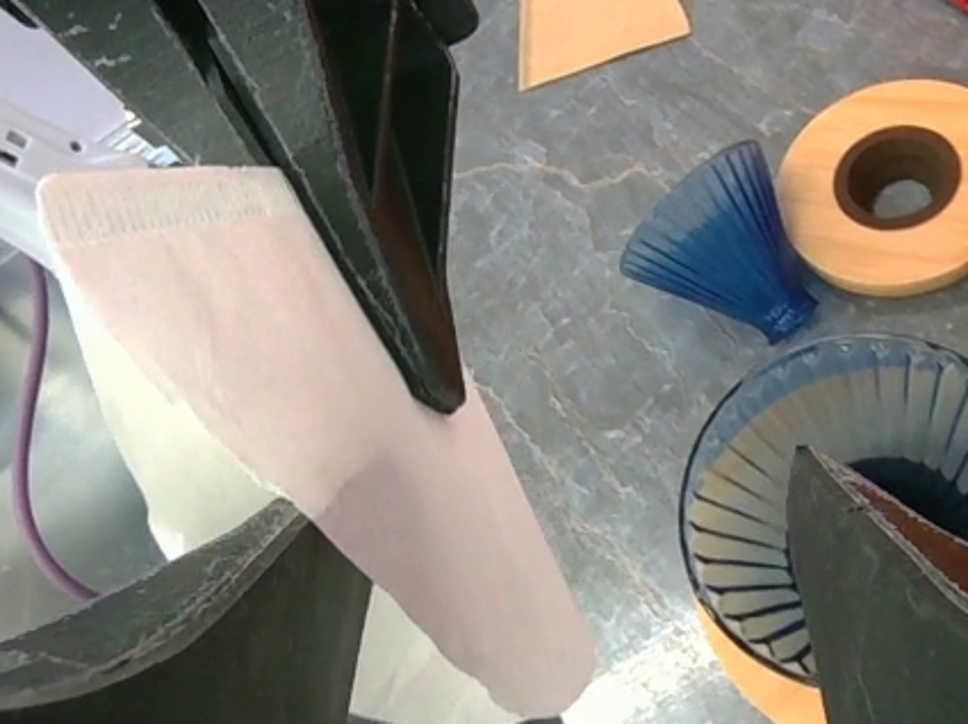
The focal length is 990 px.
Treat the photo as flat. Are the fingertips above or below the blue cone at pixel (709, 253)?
Below
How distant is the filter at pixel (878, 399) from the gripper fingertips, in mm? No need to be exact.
160 mm
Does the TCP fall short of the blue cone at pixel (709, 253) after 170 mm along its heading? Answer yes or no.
Yes
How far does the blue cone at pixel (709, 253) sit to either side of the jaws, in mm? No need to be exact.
58 mm to the right
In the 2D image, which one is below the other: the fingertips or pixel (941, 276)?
The fingertips
